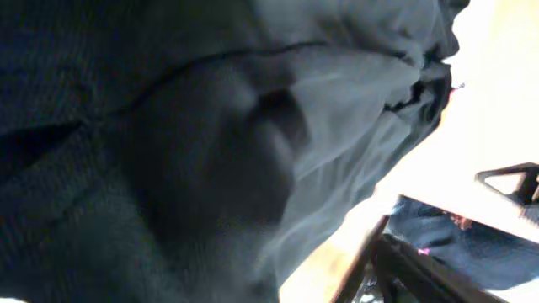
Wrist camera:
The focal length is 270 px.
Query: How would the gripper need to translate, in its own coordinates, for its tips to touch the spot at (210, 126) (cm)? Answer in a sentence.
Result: That's 1.4 cm to the left, 4.8 cm up and 0.6 cm back.
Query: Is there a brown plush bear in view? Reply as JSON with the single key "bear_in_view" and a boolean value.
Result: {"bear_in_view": false}
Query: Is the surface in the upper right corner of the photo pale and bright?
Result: Yes, the surface in the upper right corner is pale and bright.
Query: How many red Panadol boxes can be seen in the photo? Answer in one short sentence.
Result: There are zero red Panadol boxes in the photo.
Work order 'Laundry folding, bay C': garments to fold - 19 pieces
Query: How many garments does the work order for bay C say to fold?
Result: The work order says to fold 19 pieces.
